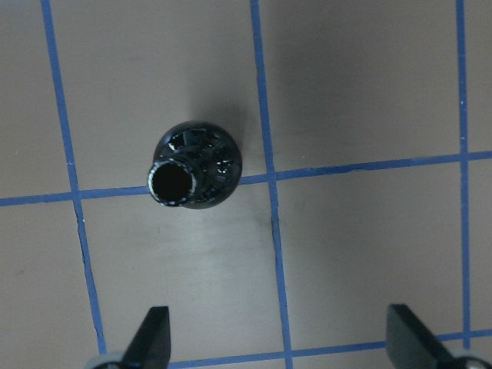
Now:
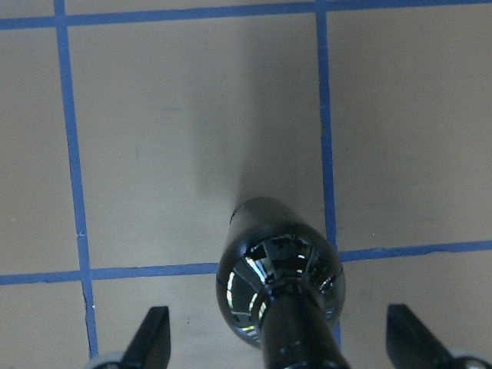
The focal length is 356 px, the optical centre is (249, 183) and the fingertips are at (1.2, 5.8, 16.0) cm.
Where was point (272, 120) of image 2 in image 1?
[216, 65]
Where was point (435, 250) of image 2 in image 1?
[355, 168]
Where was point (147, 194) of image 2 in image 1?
[120, 129]
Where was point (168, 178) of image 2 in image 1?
[136, 115]
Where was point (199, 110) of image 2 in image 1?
[157, 58]
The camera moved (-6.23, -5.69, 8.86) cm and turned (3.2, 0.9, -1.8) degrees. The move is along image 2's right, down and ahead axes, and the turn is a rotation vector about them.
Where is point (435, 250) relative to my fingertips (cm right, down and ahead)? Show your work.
Same point in image 1: (355, 168)
Lens distortion: small
Corrected for the turn = (355, 168) rotated by (-3.2, -0.9, 1.8) degrees = (349, 191)
Shift in x = 349 - 435 = -86 px
Pixels from centre = 349 - 249 = 100 px
Depth = (focal length · move right - pixels from centre · move ahead) / shift = (356 · (-6.23) - 100 · 8.86) / (-86) = (-2217.88 - 886) / (-86) = -3103.88 / (-86) = 36.1 cm
Right of the camera = (x - centre x) · depth / focal length = (435 - 249) · 36.1 / 356 = 18.9 cm
Down from the camera = (y - centre y) · depth / focal length = (250 - 183) · 36.1 / 356 = 6.8 cm
Offset = (right, down, depth) - fingertips = (18.9, 6.8, 36.1) - (1.2, 5.8, 16.0) = (17.7, 1.0, 20.1) cm
Between the fingers? no
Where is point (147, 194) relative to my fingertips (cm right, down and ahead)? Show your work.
Same point in image 1: (120, 129)
Lens distortion: small
Corrected for the turn = (120, 129) rotated by (-3.2, -0.9, 1.8) degrees = (116, 145)
Shift in y = 145 - 194 = -49 px
Pixels from centre = 145 - 183 = -38 px
Depth = (focal length · move down - pixels from centre · move ahead) / shift = (356 · (-5.69) - (-38) · 8.86) / (-49) = (-2025.64 - (-336.68)) / (-49) = -1688.96 / (-49) = 34.5 cm
Right of the camera = (x - centre x) · depth / focal length = (147 - 249) · 34.5 / 356 = -9.9 cm
Down from the camera = (y - centre y) · depth / focal length = (194 - 183) · 34.5 / 356 = 1.1 cm
Offset = (right, down, depth) - fingertips = (-9.9, 1.1, 34.5) - (1.2, 5.8, 16.0) = (-11.1, -4.7, 18.5) cm
Between the fingers? no
